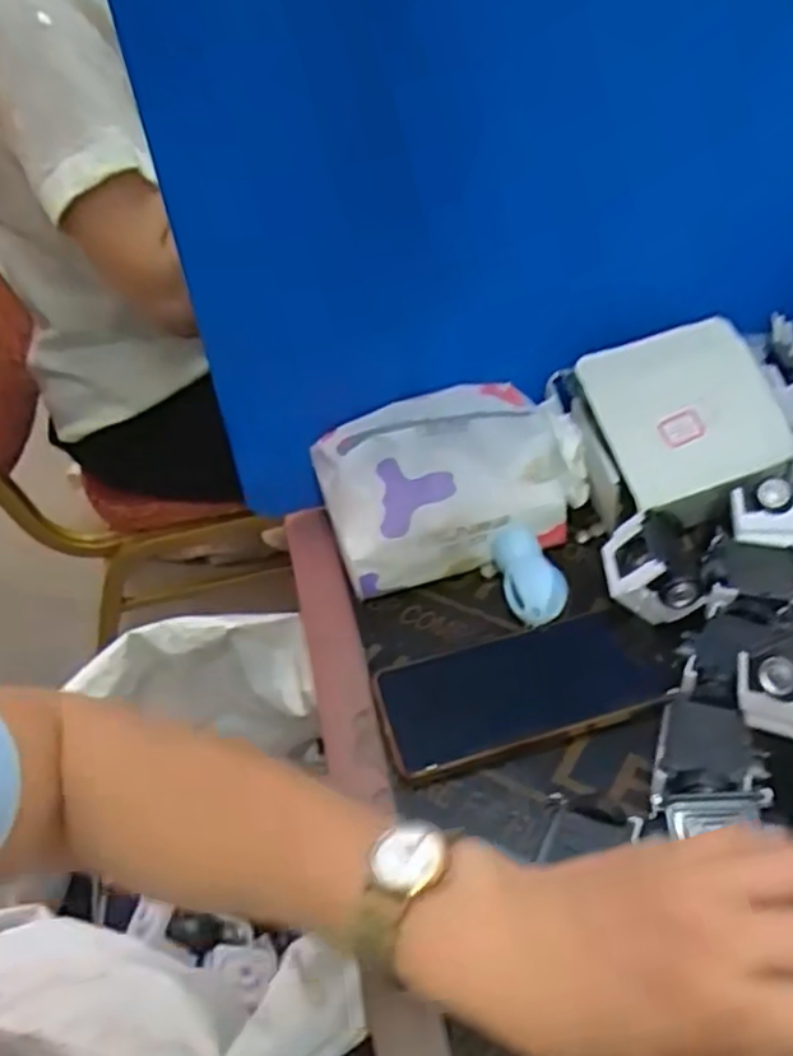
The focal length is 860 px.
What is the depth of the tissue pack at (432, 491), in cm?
54.6
